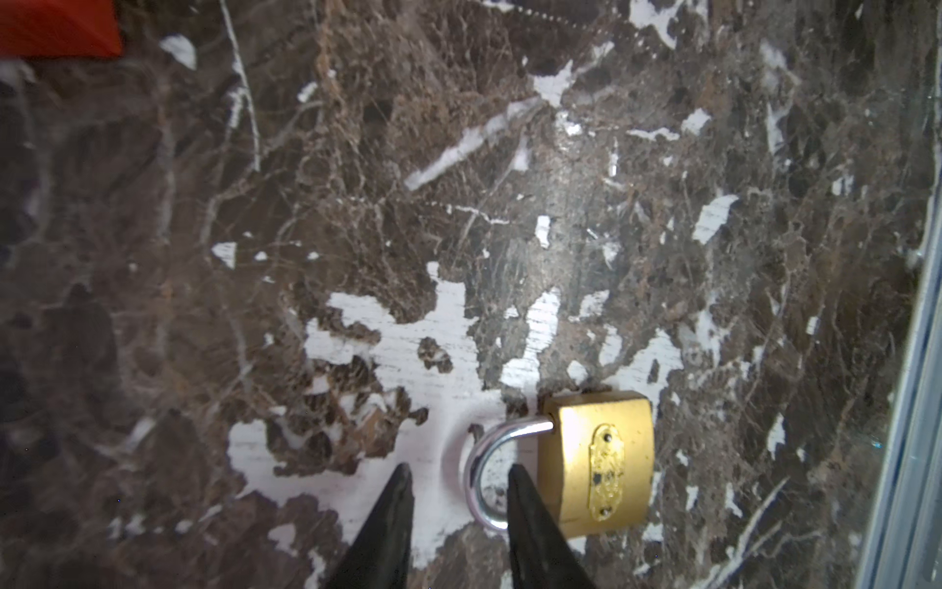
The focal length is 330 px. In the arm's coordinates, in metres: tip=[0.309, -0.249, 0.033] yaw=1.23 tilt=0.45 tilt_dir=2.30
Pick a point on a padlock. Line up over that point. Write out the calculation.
Padlock: pixel (593, 430)
Spot straight below the gripper: (438, 439)
Gap right in the image: about 0.053 m
Gap up in the image: about 0.003 m
Image right, in the arm's axes = (cos(yaw), sin(yaw)) = (cos(1.23), sin(1.23)) = (0.334, 0.942)
Image up, in the arm's axes = (-sin(yaw), cos(yaw)) = (-0.942, 0.334)
Move = gap right * image right + gap up * image up = 0.053 * (0.334, 0.942) + 0.003 * (-0.942, 0.334) = (0.015, 0.051) m
New position = tip + move = (0.309, -0.249) + (0.015, 0.051) = (0.324, -0.198) m
Length of the move = sqrt(0.015^2 + 0.051^2) = 0.053 m
Lined up before moving (within 0.02 m)? 0.053 >= 0.02, so no
